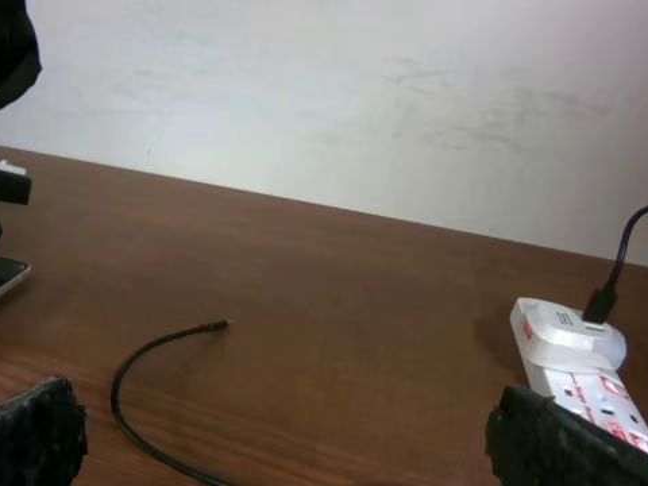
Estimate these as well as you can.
distance the surface at [227, 285] and the surface at [506, 412]
(A) 0.194 meters
(B) 0.686 meters
(C) 0.365 meters
(D) 0.103 meters
(C)
How far is the surface at [227, 285] from me, looking through this camera?
(A) 0.662 meters
(B) 0.283 meters
(C) 0.433 meters
(D) 1.013 meters
(C)
As seen in the photo, which lies farther from the camera: the surface at [506, 412] or the surface at [609, 185]?
(A) the surface at [609, 185]
(B) the surface at [506, 412]
(A)
The surface at [181, 92]: how much farther than the surface at [69, 331]?
(A) 0.255 meters
(B) 0.555 meters
(A)
Estimate the camera's range to the surface at [448, 200].
(A) 0.279 meters
(B) 0.612 meters
(B)
For this image, determine the depth of the surface at [548, 390].
(A) 0.754 meters
(B) 0.505 meters
(C) 0.338 meters
(C)
